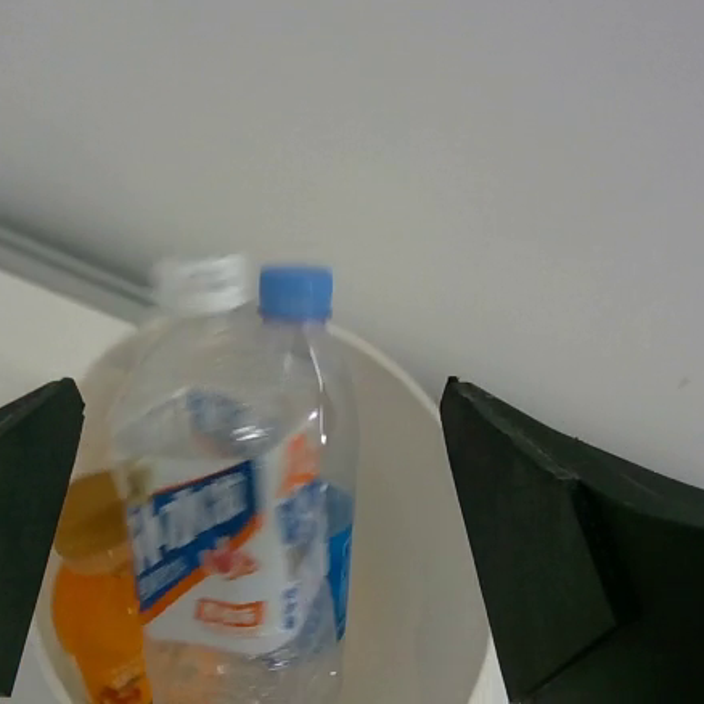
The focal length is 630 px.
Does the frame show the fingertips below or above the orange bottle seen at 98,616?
above
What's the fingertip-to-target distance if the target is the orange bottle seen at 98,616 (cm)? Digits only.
14.0
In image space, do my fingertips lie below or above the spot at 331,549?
above
